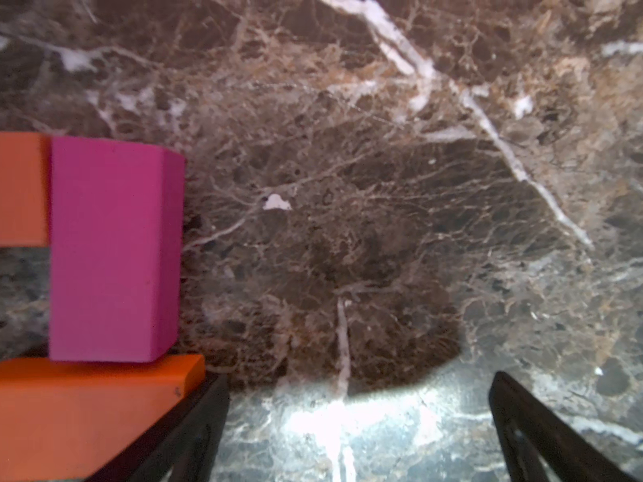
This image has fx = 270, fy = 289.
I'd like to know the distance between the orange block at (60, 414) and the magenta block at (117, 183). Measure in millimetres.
65 mm
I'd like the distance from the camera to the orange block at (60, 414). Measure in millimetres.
78 mm
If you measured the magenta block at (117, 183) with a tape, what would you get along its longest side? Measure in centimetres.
6.0 cm
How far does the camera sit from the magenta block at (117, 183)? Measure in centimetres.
7.6 cm
